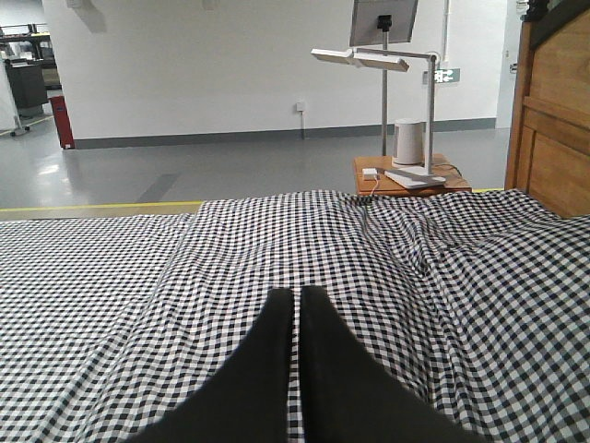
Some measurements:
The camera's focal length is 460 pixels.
Q: Tell me which of the white desk lamp seen at <359, 57> and the white cylinder seen at <406, 142> is more distant from the lens.
A. the white cylinder
B. the white desk lamp
A: A
Q: Is point <299, 313> less than 0.2 metres from the camera?
A. No
B. Yes
A: B
Q: Find the distance between point <550, 55> and the camera.
A. 1.98 metres
B. 1.18 metres
A: B
Q: In this picture, how far from the camera is point <491, 315>?
A. 0.76 metres
B. 1.12 metres
A: A
Q: How far would I have to move to get from the white desk lamp seen at <359, 57> to point <299, 313> in a straight line?
A. 4.60 metres
B. 2.64 metres
C. 1.51 metres
D. 8.03 metres
A: C
Q: Not the pixel distance, the real one: how far is point <377, 200> from the white cylinder seen at <406, 142>?
A. 0.34 metres
B. 0.72 metres
C. 0.50 metres
D. 0.24 metres
A: C
